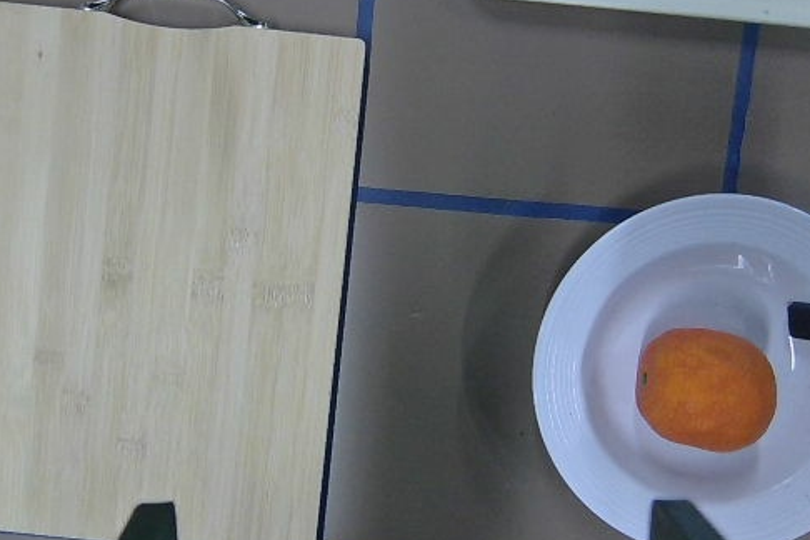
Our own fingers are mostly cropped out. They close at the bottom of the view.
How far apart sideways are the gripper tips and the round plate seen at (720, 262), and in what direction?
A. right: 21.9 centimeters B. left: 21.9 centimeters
A. right: 21.9 centimeters
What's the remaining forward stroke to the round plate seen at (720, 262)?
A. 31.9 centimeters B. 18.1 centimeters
A. 31.9 centimeters
